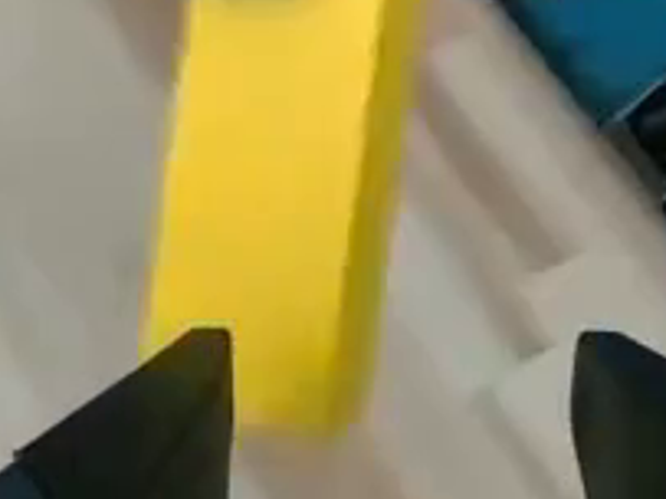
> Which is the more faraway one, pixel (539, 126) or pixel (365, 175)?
pixel (539, 126)
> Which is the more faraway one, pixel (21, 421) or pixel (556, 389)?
pixel (556, 389)
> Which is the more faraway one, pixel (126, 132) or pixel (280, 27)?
pixel (126, 132)
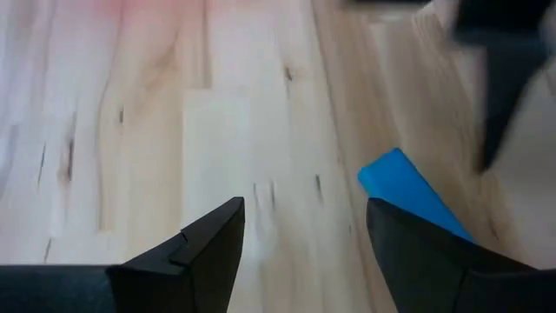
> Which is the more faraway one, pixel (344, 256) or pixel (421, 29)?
pixel (421, 29)
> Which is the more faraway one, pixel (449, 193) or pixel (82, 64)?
pixel (82, 64)
